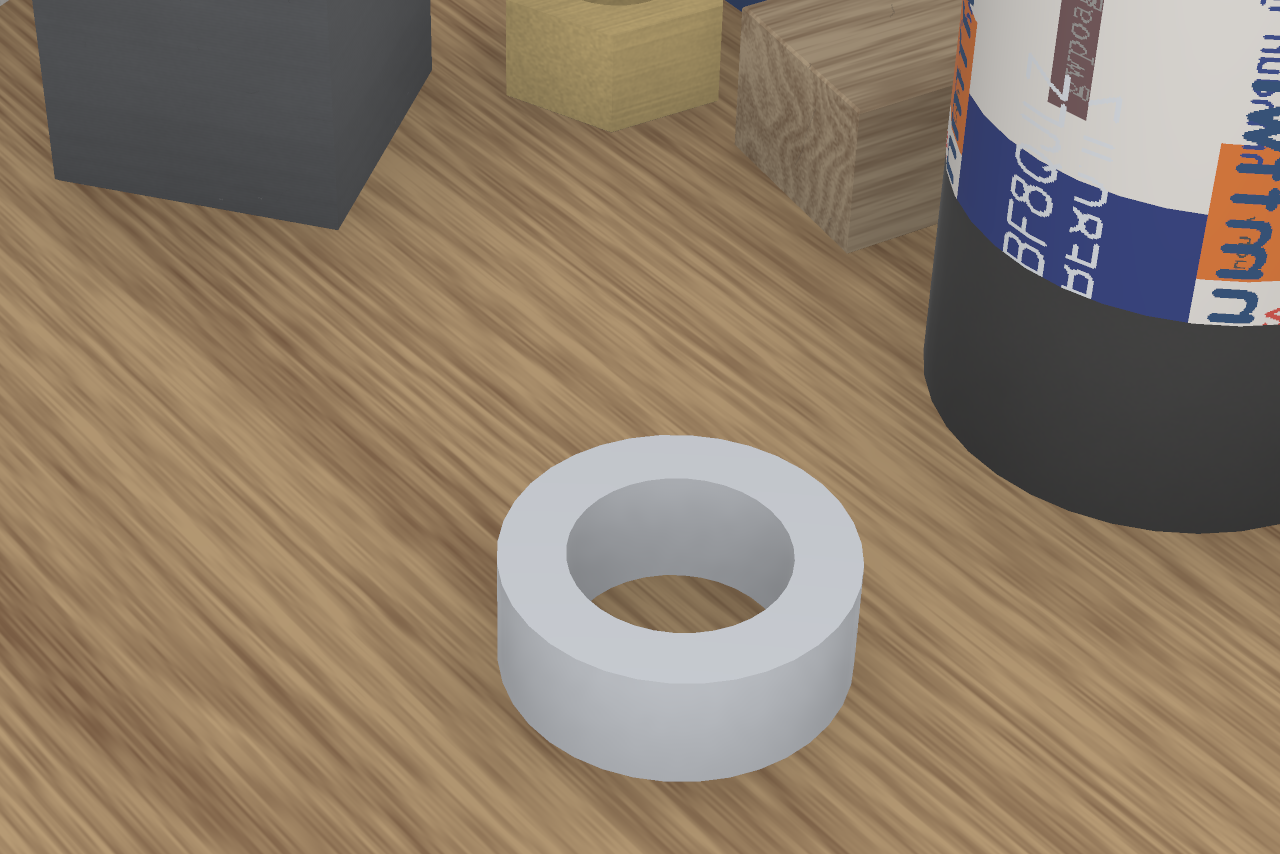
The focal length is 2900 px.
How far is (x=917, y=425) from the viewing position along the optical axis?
18.03 inches

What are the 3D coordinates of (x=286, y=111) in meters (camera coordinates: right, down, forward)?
(-0.058, -0.052, 0.480)

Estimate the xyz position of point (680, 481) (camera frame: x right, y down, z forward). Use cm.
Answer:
(0.6, 0.8, 41.8)

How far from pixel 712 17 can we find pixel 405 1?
0.054m

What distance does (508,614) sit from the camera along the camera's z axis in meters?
0.400

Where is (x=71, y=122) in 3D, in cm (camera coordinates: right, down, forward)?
(-9.7, -5.2, 49.3)

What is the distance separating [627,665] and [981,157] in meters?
0.095

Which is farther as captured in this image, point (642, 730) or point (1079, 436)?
point (1079, 436)

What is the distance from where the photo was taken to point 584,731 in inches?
15.62

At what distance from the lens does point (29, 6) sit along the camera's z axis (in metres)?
0.545

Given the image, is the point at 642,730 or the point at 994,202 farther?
the point at 994,202

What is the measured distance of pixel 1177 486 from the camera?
43.4cm

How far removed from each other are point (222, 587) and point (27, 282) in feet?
0.272

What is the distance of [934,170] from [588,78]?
0.216 ft

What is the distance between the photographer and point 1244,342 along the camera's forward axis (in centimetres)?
41.6

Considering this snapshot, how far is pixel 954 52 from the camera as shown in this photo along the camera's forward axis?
48.7 centimetres

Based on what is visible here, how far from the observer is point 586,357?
0.469 meters

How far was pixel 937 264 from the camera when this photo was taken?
453 millimetres

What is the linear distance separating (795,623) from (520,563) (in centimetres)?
3.9

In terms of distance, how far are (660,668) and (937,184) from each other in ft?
0.449

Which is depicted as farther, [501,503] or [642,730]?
[501,503]
